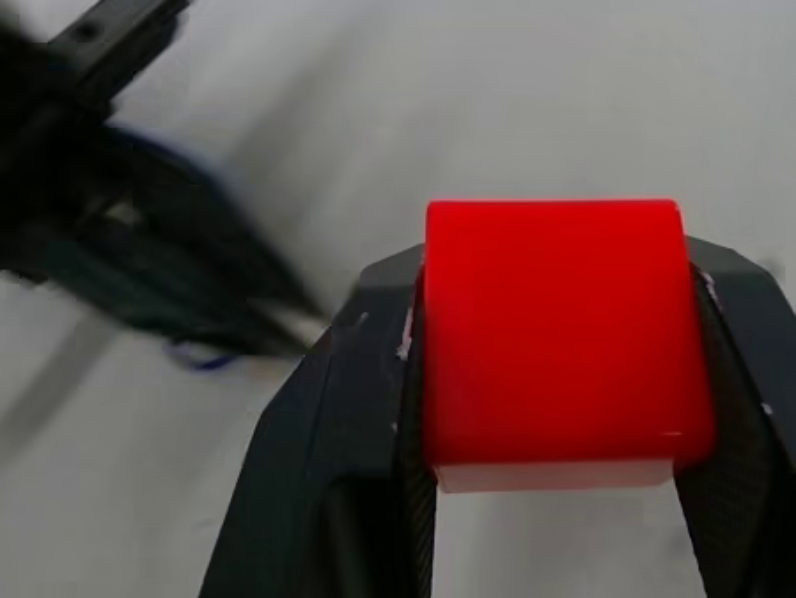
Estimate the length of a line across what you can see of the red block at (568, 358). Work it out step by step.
True size ~ 3.1 cm
Edge pixels: (567, 202), (570, 469)
Apparent size = sqrt((570 - 567)**2 + (469 - 202)**2) = 267 px
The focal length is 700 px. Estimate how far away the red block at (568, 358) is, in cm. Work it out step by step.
Distance from the camera = focal length * true size / apparent size = 700 * 3.1 / 267 = 8.1 cm
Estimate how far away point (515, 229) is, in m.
0.083
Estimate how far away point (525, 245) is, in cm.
8.2
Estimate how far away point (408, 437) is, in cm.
6.5
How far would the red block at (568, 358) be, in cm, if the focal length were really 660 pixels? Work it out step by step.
Distance from the camera = focal length * true size / apparent size = 660 * 3.1 / 267 = 7.7 cm
